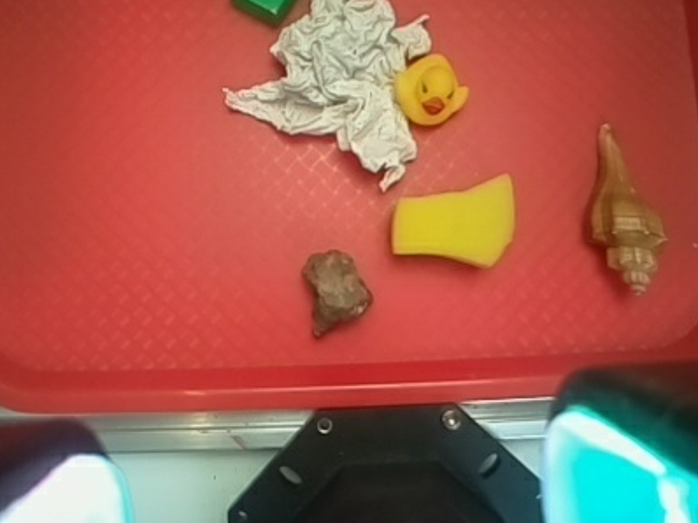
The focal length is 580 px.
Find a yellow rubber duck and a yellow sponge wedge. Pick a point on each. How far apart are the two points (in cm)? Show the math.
Yellow rubber duck: at (432, 92), depth ≈ 29.8 cm
Yellow sponge wedge: at (455, 223), depth ≈ 29.3 cm
Gap in the image plane ≈ 6.9 cm
Depth gap = 29.8 − 29.3 = 0.5 cm
Total distance = √(gap in the image plane² + depth gap²) = √(6.9² + 0.5²) = 6.9 cm
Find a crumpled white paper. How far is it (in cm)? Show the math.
Position in the image: (341, 72)
Edge pixels: (314, 135), (386, 0)
Apparent size = √((386 − 314)² + (135 − 0)²) = 153 px
True size ≈ 8.3 cm
Depth = focal length × true size / apparent size = 580 × 8.3 / 153 = 31.5 cm
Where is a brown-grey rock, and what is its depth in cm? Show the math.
Position in the image: (335, 290)
Edge pixels: (330, 250), (345, 324)
Apparent size = √((345 − 330)² + (324 − 250)²) = 76 px
True size ≈ 3.7 cm
Depth = focal length × true size / apparent size = 580 × 3.7 / 76 = 28.2 cm
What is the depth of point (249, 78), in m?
0.31
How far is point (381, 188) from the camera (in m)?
0.30
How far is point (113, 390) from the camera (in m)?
0.28
